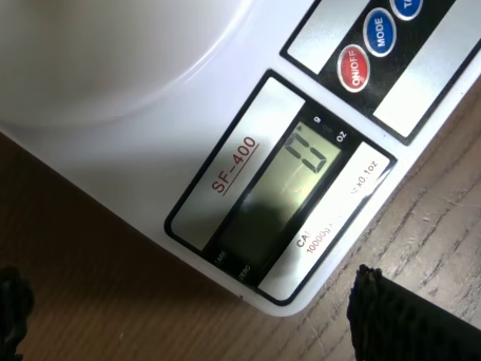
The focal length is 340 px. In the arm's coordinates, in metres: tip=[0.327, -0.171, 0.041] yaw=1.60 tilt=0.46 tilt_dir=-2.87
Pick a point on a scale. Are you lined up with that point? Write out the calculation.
Scale: at (236, 103)
Where the gripper would land: (200, 264)
Error right in the image ≈ 0.012 m
Error up in the image ≈ 0.058 m
Image right, in the arm's axes = (cos(yaw), sin(yaw)) = (cos(1.60), sin(1.60)) = (-0.029, 1.000)
Image up, in the arm's axes = (-sin(yaw), cos(yaw)) = (-1.000, -0.029)
Move = error right * image right + error up * image up = 0.012 * (-0.029, 1.000) + 0.058 * (-1.000, -0.029) = (-0.058, 0.010) m
Goal = tip + move = (0.327, -0.171) + (-0.058, 0.010) = (0.269, -0.161) m
Distance to move = sqrt((-0.058)^2 + 0.010^2) = 0.059 m
Lined up (within 0.02 m)? 0.059 >= 0.02, so no
